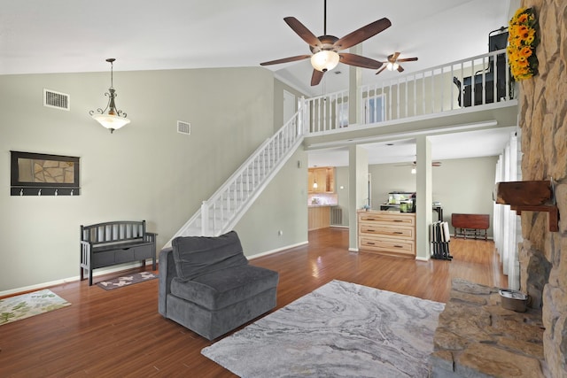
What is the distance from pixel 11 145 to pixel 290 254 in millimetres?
4856

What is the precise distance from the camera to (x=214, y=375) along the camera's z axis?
2.00m

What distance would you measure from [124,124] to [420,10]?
4.95 m

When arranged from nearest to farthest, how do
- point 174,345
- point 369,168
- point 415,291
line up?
point 174,345 → point 415,291 → point 369,168

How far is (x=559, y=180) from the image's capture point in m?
1.45

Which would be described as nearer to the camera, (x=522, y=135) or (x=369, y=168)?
(x=522, y=135)

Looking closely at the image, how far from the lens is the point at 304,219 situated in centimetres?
714

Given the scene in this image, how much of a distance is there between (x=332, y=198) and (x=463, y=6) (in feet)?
22.7

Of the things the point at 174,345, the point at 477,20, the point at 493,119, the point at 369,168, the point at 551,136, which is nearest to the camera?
the point at 551,136

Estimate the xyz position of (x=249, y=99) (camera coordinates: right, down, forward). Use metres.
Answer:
(-0.83, -2.18, 6.57)

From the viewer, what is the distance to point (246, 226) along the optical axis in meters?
5.45

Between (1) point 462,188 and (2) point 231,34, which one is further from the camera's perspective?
(1) point 462,188

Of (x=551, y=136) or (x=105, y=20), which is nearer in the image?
(x=551, y=136)

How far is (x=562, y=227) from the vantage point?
1.38 meters

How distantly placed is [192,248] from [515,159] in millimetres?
4383

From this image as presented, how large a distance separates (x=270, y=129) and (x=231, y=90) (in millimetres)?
1495

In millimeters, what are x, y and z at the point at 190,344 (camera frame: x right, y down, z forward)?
(-832, 1388, 2402)

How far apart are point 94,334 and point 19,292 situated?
6.42ft

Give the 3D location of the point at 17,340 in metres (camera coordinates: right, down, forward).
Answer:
(-2.43, 1.39, 2.47)

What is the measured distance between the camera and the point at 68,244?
4.00 meters

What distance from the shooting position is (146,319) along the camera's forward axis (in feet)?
9.45

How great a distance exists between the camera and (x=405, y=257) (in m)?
5.71

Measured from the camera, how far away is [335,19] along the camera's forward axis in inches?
159
